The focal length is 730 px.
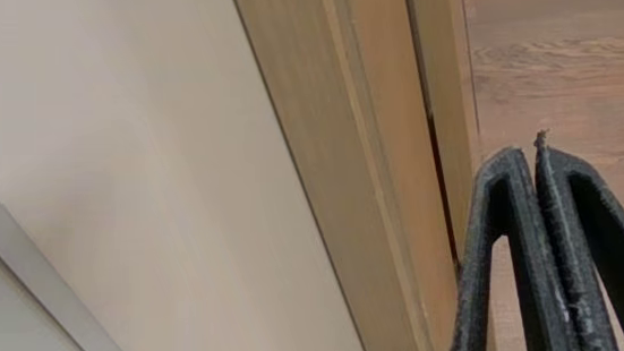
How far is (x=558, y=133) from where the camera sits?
125.3cm

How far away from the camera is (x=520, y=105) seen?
4.380ft

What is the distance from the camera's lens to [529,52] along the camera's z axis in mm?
1451

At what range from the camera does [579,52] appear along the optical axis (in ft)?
4.642

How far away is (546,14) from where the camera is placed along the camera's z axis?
1.531m
